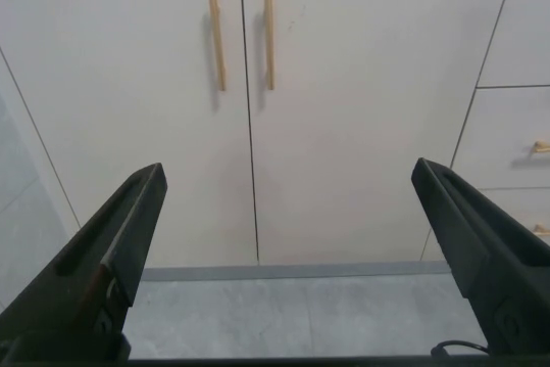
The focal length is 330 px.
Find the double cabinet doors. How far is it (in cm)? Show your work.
Location: (350, 132)
Edges: (39, 132), (459, 132)
Apparent size = 459 - 39 = 420 px
Real size ~ 79.0 cm
Distance = focal length * real size / apparent size = 330 * 79.0 / 420 = 62.1 cm
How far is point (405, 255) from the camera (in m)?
0.815
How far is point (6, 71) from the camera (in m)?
0.541
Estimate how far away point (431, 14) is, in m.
0.505
